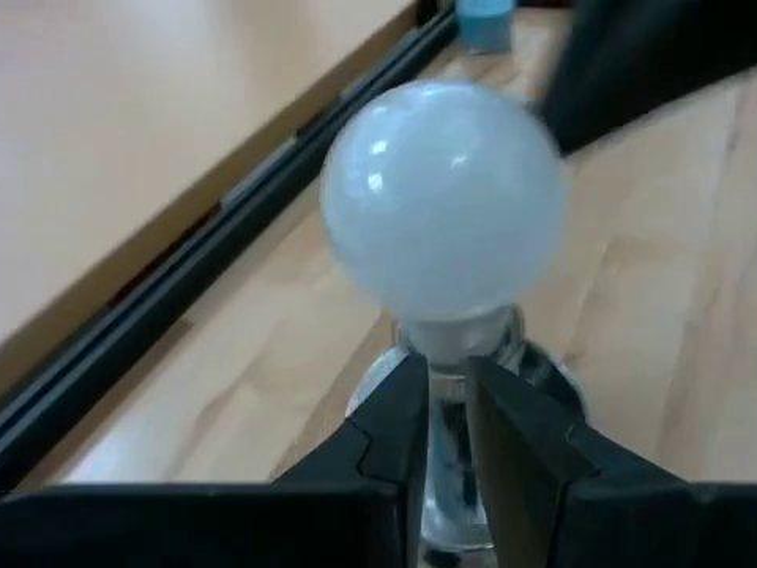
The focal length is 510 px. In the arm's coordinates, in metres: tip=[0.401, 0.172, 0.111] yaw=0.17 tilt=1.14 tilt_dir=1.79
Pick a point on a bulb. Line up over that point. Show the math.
Bulb: at (447, 190)
Where the gripper would land: (462, 540)
Error right in the image ≈ 0.003 m
Error up in the image ≈ 0.024 m
Image right, in the arm's axes = (cos(yaw), sin(yaw)) = (cos(0.17), sin(0.17)) = (0.986, 0.169)
Image up, in the arm's axes = (-sin(yaw), cos(yaw)) = (-0.169, 0.986)
Move = error right · image right + error up · image up = 0.003 · (0.986, 0.169) + 0.024 · (-0.169, 0.986) = (-0.001, 0.024) m
Target = tip + move = (0.401, 0.172) + (-0.001, 0.024) = (0.400, 0.196) m
Distance to move = √((-0.001)² + 0.024²) = 0.024 m
Lined up before the move (within 0.02 m)? 0.024 ≥ 0.02, so no
